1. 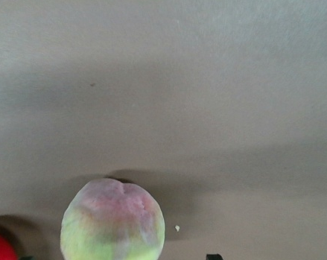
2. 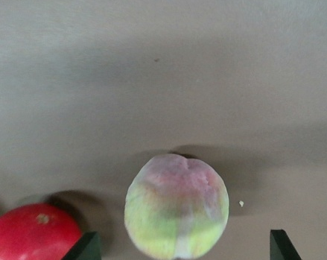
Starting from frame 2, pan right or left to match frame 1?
Right
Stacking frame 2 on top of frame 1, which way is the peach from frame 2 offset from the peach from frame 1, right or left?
Right
